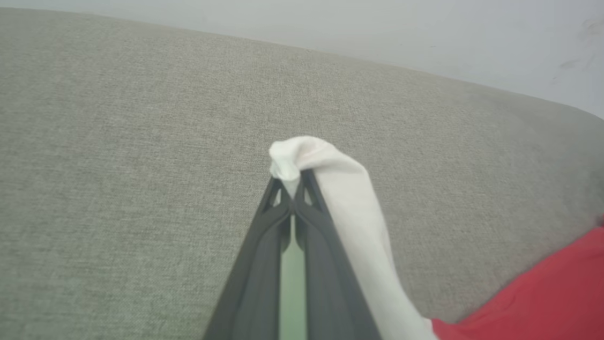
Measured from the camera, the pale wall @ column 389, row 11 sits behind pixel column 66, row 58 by 26.9 cm.
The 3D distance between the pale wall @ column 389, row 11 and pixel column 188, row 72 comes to 43.1 cm.
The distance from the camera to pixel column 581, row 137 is 33.9 cm.
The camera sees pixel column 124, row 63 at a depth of 23.0 cm.
